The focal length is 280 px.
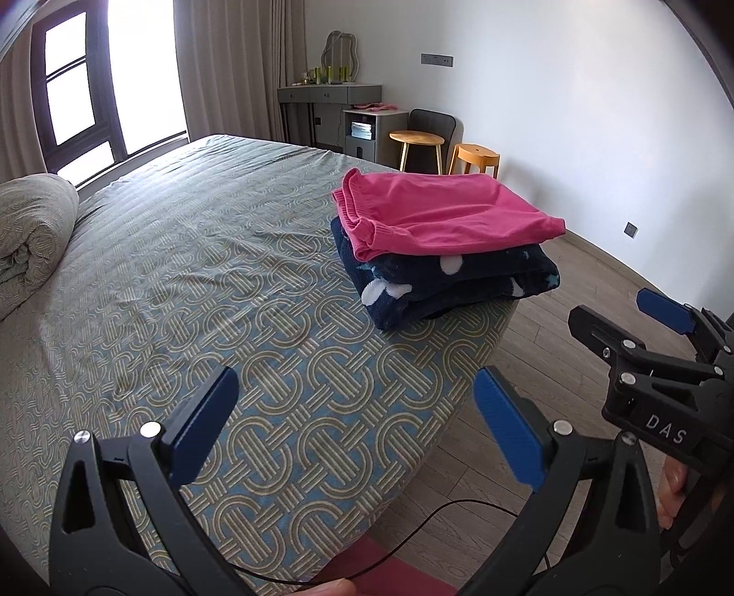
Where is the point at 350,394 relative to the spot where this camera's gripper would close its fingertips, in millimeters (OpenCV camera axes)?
(-6, 78, 166)

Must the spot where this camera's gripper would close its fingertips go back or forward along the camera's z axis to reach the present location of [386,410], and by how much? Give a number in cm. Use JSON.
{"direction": "forward", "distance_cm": 15.2}

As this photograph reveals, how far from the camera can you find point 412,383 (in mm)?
305

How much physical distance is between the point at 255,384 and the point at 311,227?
0.32 metres

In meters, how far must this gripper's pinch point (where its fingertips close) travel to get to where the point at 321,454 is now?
0.18

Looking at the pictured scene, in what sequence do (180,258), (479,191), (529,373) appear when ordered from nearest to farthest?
(479,191) → (180,258) → (529,373)

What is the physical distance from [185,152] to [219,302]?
1195 millimetres

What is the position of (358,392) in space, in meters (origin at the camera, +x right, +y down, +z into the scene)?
(0.002, 0.112, 0.299)

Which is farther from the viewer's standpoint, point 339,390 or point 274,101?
point 274,101

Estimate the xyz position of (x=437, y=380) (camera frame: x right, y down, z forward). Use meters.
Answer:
(0.094, 0.103, 0.307)

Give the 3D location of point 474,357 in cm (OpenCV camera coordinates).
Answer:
(14.9, 8.4, 32.8)

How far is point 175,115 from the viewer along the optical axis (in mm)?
1702

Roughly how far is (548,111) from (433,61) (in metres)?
0.86

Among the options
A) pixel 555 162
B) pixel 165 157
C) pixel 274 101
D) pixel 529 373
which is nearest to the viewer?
pixel 529 373

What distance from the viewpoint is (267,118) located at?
215.5 cm

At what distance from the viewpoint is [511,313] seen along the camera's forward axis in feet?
1.28

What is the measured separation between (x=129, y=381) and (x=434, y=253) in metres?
0.44

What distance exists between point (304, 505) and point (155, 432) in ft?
0.70

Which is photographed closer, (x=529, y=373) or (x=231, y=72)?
(x=529, y=373)

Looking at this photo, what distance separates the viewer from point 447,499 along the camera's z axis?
1.874ft

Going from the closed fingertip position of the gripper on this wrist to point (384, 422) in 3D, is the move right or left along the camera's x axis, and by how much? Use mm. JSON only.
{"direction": "right", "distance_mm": 30}

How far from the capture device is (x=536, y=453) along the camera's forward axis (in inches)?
2.40

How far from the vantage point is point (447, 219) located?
355mm

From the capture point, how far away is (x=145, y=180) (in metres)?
0.88

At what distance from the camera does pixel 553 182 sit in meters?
1.40

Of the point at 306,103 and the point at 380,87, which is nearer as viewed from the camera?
the point at 380,87

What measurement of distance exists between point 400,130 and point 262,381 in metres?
2.04
